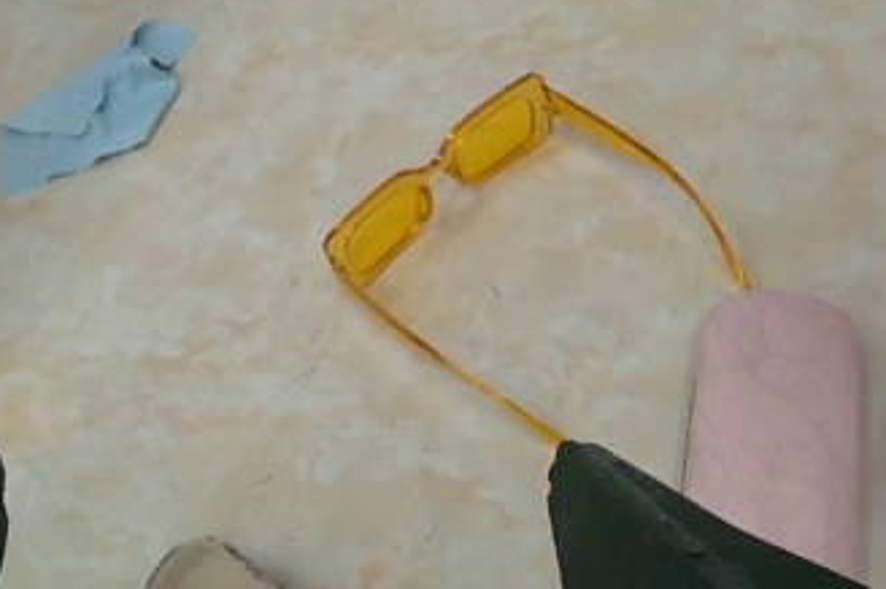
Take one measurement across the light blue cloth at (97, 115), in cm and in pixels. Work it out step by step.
Real span ~ 14.7 cm
Opposite edges: (0, 184), (186, 54)
Span in pixels = sqrt((186 - 0)**2 + (184 - 54)**2) = 227 px
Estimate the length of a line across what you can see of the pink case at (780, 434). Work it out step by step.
Real span ~ 6.3 cm
Opposite edges: (690, 434), (865, 434)
Span in pixels = 865 - 690 = 175 px
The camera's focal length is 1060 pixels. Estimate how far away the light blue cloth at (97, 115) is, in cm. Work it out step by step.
Depth = focal length * real span / span in pixels = 1060 * 14.7 / 227 = 68.6 cm
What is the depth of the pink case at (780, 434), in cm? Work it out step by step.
Depth = focal length * real span / span in pixels = 1060 * 6.3 / 175 = 38.2 cm
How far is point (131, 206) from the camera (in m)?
0.627
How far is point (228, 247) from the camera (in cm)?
58.5
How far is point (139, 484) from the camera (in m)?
0.511
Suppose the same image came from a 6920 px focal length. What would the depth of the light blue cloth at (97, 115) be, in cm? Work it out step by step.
Depth = focal length * real span / span in pixels = 6920 * 14.7 / 227 = 448.1 cm
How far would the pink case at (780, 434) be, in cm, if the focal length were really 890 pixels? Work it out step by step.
Depth = focal length * real span / span in pixels = 890 * 6.3 / 175 = 32.0 cm
